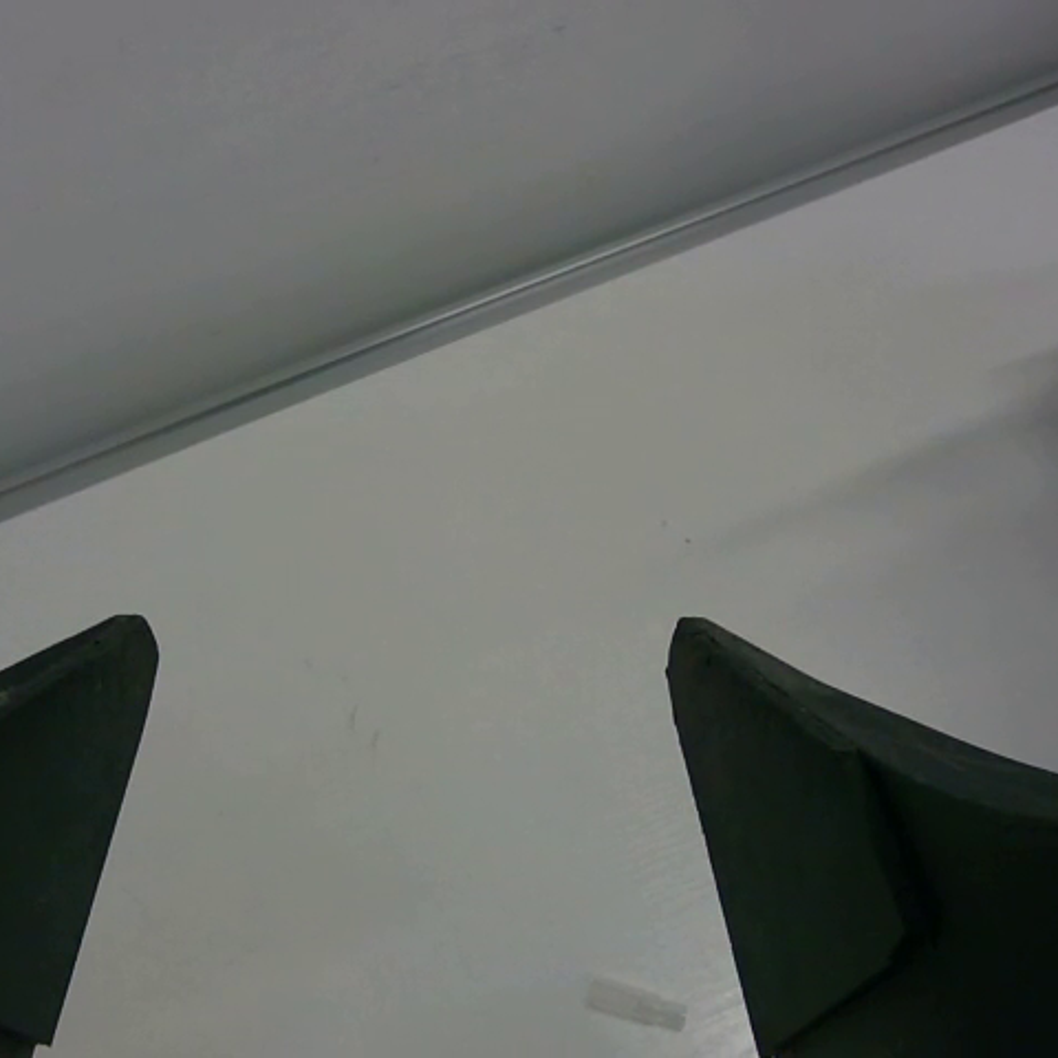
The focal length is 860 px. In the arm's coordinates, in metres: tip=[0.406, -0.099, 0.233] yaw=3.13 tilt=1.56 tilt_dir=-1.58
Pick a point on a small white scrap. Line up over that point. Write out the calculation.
Small white scrap: at (607, 997)
Spot straight below the gripper: (540, 955)
Error right in the picture ≈ 0.023 m
Error up in the picture ≈ -0.016 m
Picture right, in the arm's axes = (cos(yaw), sin(yaw)) = (cos(3.13), sin(3.13)) = (-1.000, 0.012)
Picture up, in the arm's axes = (-sin(yaw), cos(yaw)) = (-0.012, -1.000)
Move = error right × picture right + error up × picture up = 0.023 × (-1.000, 0.012) + (-0.016) × (-0.012, -1.000) = (-0.023, 0.016) m
Target = tip + move = (0.406, -0.099) + (-0.023, 0.016) = (0.383, -0.083) m
Distance to move = √((-0.023)² + 0.016²) = 0.028 m
Lined up before the move (within 0.02 m)? 0.028 ≥ 0.02, so no
